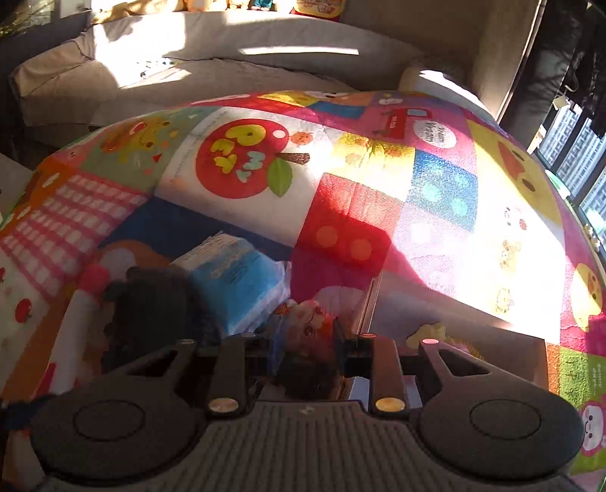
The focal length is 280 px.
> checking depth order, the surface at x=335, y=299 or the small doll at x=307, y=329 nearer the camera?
Closer: the small doll at x=307, y=329
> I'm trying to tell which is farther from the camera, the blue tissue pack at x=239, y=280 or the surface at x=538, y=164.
That would be the surface at x=538, y=164.
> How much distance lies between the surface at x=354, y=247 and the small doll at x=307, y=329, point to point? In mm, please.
They're about 122 millimetres apart.
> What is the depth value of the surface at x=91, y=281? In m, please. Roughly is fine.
Looks like 0.20 metres.
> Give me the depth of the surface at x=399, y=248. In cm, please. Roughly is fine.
The surface at x=399, y=248 sits about 30 centimetres away.
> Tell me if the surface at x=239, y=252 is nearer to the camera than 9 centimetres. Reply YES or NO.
NO
